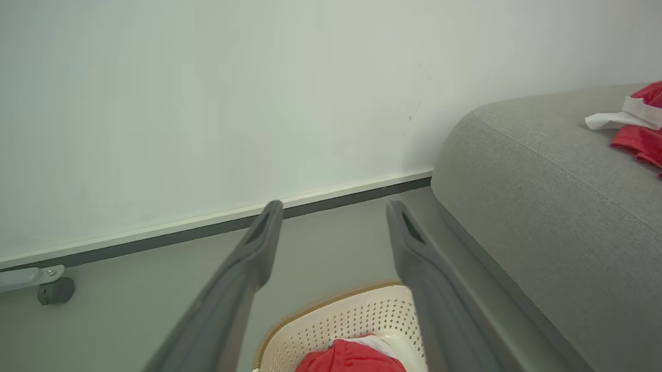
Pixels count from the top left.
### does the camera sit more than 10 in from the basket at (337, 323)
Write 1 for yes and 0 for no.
1

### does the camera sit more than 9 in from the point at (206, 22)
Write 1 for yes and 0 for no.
1

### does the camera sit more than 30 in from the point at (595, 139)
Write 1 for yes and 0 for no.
0

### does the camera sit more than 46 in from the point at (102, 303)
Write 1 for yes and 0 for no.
0

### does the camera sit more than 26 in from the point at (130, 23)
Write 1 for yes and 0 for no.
0

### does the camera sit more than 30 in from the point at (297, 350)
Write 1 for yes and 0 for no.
0

